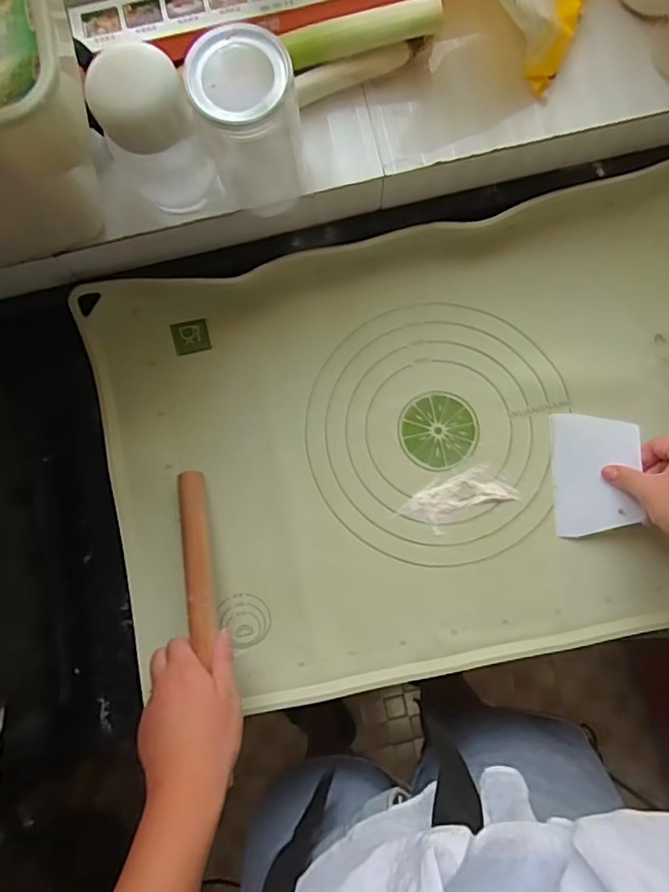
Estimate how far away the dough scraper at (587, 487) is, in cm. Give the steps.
Endpoints: (580, 414), (580, 538)
Physical span: about 11.9 cm
Span in pixels = 538 - 414 = 124 px
Focal length: about 550 px
Distance = focal length * physical span / span in pixels = 550 * 11.9 / 124 = 52.8 cm
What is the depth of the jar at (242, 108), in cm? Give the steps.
Endpoints: (228, 24), (268, 216)
Physical span: about 15.2 cm
Span in pixels = sqrt((268 - 228)^2 + (216 - 24)^2) = 196 px
Distance = focal length * physical span / span in pixels = 550 * 15.2 / 196 = 42.7 cm
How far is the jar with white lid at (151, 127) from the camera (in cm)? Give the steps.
Endpoints: (110, 44), (192, 213)
Physical span: about 14.7 cm
Span in pixels = sqrt((192 - 110)^2 + (213 - 44)^2) = 188 px
Distance = focal length * physical span / span in pixels = 550 * 14.7 / 188 = 43.0 cm
